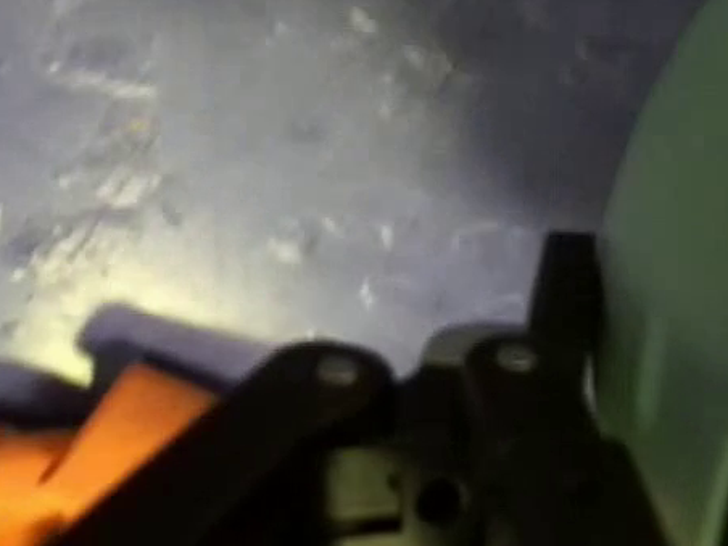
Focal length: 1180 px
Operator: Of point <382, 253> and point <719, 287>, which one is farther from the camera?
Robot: Point <382, 253>.
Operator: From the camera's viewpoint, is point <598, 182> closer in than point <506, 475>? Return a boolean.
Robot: False
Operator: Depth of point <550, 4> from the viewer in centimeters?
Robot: 21.5 centimeters.
